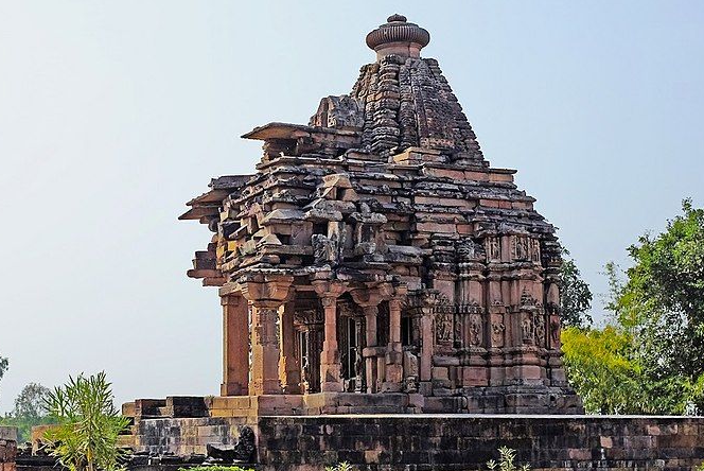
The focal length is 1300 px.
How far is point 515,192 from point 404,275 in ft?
14.2

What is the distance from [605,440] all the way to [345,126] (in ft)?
37.7

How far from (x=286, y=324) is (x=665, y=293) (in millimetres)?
18524

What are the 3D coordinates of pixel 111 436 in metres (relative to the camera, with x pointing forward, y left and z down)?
(16.08, 2.98, 2.49)

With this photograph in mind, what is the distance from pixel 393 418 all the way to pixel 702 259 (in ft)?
76.0

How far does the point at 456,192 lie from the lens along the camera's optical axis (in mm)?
30417

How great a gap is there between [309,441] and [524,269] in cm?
1002

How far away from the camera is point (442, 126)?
32228mm

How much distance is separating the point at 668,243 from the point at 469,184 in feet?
50.9

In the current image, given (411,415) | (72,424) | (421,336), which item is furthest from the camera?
(421,336)

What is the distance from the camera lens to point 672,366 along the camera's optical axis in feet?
141

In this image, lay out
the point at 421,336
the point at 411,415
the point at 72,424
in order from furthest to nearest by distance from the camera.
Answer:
the point at 421,336 > the point at 411,415 > the point at 72,424

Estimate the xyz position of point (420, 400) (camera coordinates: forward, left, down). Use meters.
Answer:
(27.51, -1.45, 3.50)

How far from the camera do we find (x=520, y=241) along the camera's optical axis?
2993cm

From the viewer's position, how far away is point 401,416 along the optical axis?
22409mm

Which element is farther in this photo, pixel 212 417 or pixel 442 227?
pixel 442 227

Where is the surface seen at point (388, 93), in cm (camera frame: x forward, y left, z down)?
(3252, -92, -355)

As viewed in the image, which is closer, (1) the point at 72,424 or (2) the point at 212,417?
(1) the point at 72,424

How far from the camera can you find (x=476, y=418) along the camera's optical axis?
2223 cm

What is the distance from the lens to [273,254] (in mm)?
26695

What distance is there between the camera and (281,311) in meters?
28.7

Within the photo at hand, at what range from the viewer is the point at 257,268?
86.0 ft
